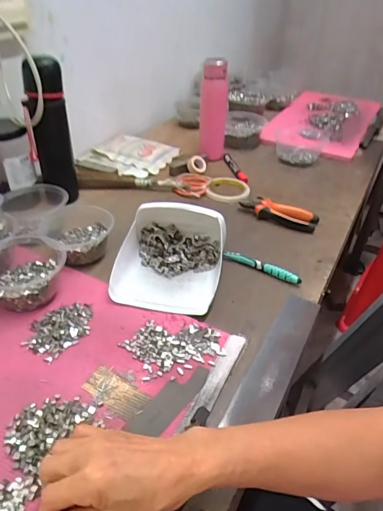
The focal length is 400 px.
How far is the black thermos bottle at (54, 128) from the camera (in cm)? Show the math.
Edges: (47, 55), (69, 202)
Actual size parallel to the image plane ≈ 26.9 cm
Apparent size = sqrt((69 - 47)^2 + (202 - 55)^2) = 149 px
Depth = focal length * actual size / apparent size = 400 * 26.9 / 149 = 72.2 cm
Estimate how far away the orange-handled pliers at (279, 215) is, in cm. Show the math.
Edges: (239, 202), (316, 225)
Actual size parallel to the image plane ≈ 15.8 cm
Apparent size = sqrt((316 - 239)^2 + (225 - 202)^2) = 80 px
Depth = focal length * actual size / apparent size = 400 * 15.8 / 80 = 79.0 cm
